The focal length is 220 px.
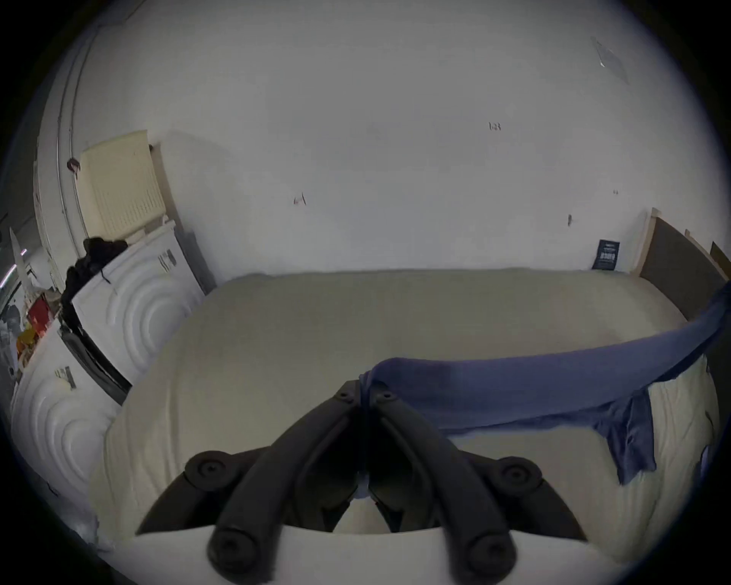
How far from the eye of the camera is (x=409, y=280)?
2.070 feet

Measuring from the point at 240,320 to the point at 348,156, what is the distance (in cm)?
57.7

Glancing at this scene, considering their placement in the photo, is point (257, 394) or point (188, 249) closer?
point (257, 394)

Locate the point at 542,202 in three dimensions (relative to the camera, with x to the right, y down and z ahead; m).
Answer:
(0.581, -0.302, 0.513)

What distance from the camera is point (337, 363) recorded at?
402mm

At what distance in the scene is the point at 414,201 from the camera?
0.616m

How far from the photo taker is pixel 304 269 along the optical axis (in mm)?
840

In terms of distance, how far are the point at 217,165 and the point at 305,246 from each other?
0.507 metres

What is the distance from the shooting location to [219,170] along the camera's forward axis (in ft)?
2.044

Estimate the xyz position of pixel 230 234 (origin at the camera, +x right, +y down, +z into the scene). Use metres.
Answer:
(-0.585, -0.254, 0.794)

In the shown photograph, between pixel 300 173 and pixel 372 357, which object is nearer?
pixel 372 357

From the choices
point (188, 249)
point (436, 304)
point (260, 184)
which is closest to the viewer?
point (436, 304)

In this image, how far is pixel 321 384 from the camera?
14.38 inches

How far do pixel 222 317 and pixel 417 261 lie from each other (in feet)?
2.188

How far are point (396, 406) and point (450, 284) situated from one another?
0.557 meters

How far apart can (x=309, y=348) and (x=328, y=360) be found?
0.058m

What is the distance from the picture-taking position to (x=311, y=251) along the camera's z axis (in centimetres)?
78.4

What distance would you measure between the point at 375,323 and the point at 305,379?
201 millimetres

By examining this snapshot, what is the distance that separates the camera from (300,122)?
512 mm

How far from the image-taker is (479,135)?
455mm

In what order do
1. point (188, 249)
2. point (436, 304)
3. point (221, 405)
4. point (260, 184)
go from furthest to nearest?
1. point (188, 249)
2. point (260, 184)
3. point (436, 304)
4. point (221, 405)

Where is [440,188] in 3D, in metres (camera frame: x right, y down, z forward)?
(0.224, -0.316, 0.578)

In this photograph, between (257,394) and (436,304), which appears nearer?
(257,394)
